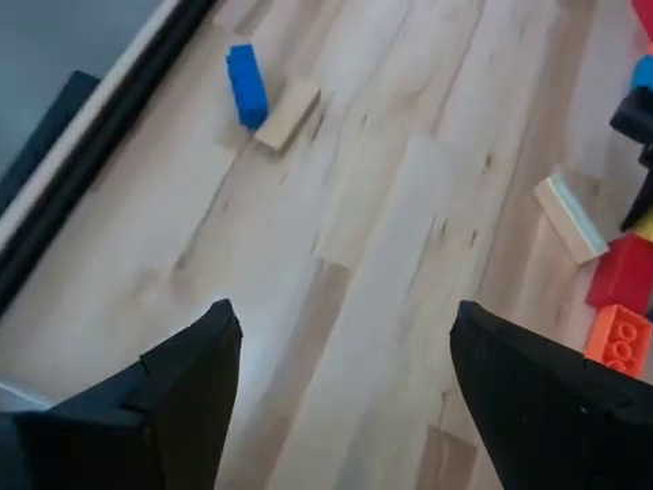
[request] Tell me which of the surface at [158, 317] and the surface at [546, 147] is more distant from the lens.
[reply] the surface at [546, 147]
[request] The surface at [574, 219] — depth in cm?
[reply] about 36.8cm
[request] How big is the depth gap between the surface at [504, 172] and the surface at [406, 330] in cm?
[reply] about 5.9cm
